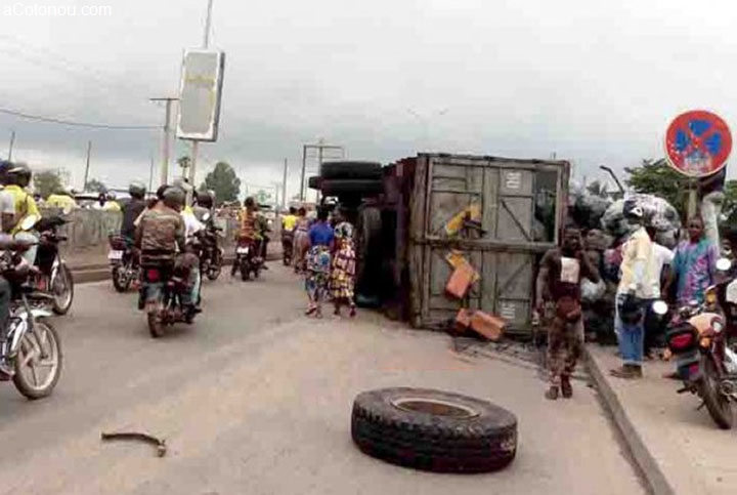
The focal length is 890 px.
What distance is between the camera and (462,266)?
495 inches

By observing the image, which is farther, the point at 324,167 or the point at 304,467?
the point at 324,167

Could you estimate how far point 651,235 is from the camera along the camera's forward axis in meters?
9.28

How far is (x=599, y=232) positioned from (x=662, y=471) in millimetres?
7661

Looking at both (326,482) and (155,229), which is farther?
(155,229)

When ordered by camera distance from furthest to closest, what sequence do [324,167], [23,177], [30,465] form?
[324,167]
[23,177]
[30,465]

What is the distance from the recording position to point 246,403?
694cm

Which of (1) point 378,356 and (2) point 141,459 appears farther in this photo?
(1) point 378,356

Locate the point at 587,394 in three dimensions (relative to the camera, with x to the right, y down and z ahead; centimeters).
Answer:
(221, 148, 898)

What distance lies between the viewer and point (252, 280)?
1856 cm

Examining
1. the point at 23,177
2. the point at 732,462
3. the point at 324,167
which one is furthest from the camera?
the point at 324,167

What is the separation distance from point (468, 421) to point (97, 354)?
440cm

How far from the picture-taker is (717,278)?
28.7 ft

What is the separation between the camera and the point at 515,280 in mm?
12586

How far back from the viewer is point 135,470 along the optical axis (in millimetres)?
5012

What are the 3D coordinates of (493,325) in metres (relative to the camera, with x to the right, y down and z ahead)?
(1.71, 1.06, 12.11)

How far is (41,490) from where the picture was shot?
15.0 feet

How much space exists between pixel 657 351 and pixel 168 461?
767cm

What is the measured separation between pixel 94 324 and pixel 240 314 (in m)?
2.47

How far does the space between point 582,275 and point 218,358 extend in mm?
3686

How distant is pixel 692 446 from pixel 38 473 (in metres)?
4.39

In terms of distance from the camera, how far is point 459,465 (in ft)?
18.4

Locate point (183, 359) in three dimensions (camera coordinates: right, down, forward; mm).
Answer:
(-1820, 1099, 8742)
